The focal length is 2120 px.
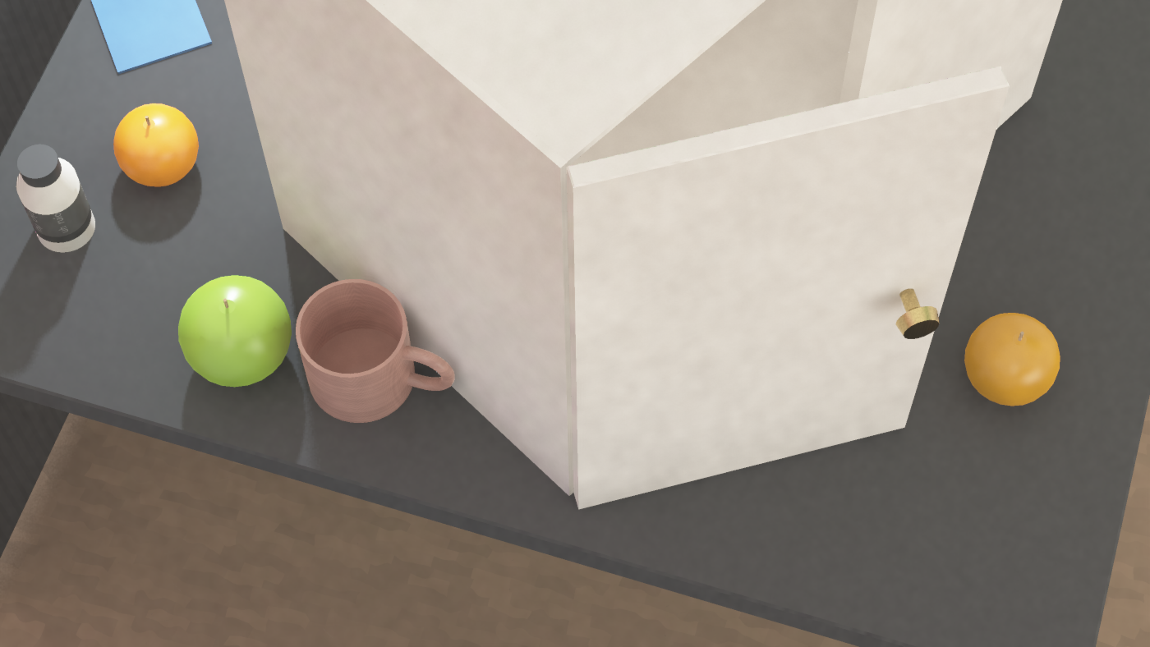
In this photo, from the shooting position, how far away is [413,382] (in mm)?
1569

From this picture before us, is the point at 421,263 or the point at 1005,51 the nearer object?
the point at 421,263

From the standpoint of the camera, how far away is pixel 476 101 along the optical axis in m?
1.176

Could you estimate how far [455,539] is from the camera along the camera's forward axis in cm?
219.6

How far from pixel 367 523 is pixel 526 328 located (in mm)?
879

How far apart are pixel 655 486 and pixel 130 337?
0.417m

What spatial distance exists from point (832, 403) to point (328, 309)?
0.377m

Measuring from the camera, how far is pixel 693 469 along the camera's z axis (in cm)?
153.2

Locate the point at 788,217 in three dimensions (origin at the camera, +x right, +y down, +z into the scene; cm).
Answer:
(12.5, -6.2, 123.9)

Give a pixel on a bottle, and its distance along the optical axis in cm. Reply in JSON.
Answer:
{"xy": [53, 199], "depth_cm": 158.6}

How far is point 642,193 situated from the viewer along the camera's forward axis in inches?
46.03

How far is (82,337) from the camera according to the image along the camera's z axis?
161.3 cm

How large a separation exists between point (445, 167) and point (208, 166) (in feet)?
1.483

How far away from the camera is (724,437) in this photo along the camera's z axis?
149.6 cm

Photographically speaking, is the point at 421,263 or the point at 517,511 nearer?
the point at 421,263

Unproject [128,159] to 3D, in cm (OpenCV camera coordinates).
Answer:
(-34.3, -12.6, 163.3)

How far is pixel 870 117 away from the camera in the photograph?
116.4cm

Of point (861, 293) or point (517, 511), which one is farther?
point (517, 511)
